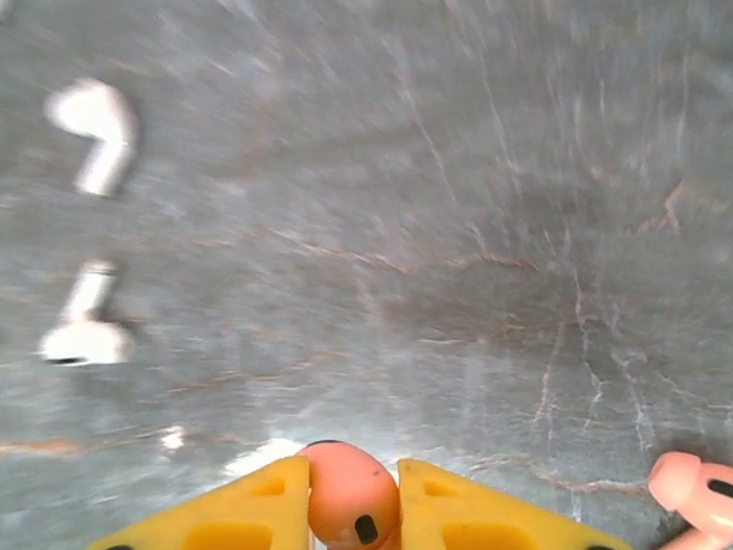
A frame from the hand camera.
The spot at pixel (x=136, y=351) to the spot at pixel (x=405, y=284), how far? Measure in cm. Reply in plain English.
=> The spot at pixel (x=136, y=351) and the spot at pixel (x=405, y=284) sit about 8.9 cm from each other.
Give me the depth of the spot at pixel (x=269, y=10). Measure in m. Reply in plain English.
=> The z-distance from the camera to the spot at pixel (x=269, y=10) is 0.151 m.
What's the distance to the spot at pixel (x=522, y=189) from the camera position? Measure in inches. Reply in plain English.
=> Measured from the camera, the spot at pixel (x=522, y=189) is 5.3 in away.
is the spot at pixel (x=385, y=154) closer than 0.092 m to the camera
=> No
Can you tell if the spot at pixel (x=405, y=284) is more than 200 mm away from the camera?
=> No
